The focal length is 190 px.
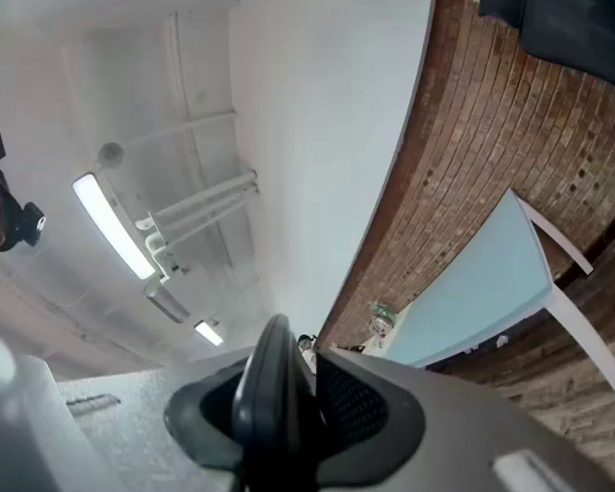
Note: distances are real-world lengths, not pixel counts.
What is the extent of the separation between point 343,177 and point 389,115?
1.662ft

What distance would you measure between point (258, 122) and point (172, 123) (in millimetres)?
799

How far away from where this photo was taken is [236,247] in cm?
281.8

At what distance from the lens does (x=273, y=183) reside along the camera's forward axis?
1.84m

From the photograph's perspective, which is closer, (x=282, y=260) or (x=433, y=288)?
(x=433, y=288)

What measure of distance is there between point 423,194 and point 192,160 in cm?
208.7

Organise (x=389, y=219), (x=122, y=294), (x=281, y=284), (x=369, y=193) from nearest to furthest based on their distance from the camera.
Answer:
(x=369, y=193) < (x=389, y=219) < (x=122, y=294) < (x=281, y=284)

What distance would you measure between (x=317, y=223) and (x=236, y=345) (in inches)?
167.30

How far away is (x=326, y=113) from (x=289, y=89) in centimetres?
36.9

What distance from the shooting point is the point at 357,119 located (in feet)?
3.25

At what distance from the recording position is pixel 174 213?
56.29 inches

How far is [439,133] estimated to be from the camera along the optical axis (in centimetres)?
83.8

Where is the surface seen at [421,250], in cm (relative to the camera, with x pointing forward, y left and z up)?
(127.5, -84.0, -2.4)

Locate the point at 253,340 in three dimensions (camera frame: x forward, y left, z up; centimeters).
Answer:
(452.5, 142.1, -252.7)

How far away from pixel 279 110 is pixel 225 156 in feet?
3.08

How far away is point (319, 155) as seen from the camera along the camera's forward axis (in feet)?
4.29

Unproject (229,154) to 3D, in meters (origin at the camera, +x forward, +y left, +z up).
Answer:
(1.919, 0.873, 1.056)

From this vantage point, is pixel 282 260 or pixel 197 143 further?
pixel 282 260

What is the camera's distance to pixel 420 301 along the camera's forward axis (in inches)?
53.09

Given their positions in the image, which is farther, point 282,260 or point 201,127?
point 282,260

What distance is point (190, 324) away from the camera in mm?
2914

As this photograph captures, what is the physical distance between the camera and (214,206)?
1.73 m

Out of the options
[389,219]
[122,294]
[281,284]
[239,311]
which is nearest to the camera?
[389,219]
